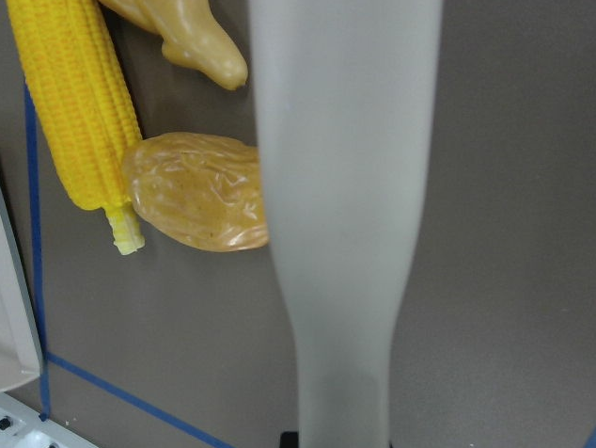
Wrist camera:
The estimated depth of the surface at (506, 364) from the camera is 9.1 inches.
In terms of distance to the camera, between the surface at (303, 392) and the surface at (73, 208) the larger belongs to the surface at (73, 208).
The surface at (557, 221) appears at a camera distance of 7.9 inches.
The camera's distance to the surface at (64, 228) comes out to 12.9 inches.
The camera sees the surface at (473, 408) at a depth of 9.7 inches.
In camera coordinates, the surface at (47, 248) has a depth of 13.5 inches.
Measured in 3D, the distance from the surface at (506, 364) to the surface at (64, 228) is 12.2 inches.
